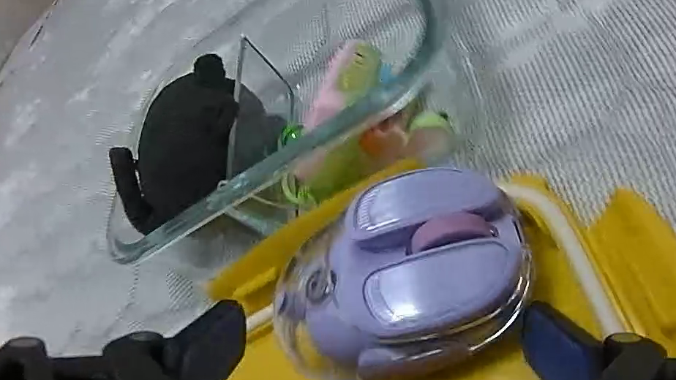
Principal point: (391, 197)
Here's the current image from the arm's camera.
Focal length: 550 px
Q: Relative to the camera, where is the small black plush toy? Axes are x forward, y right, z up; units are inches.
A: (9.8, -3.6, 1.3)
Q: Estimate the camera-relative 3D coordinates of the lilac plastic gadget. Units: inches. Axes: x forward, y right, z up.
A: (6.1, 0.5, -1.0)
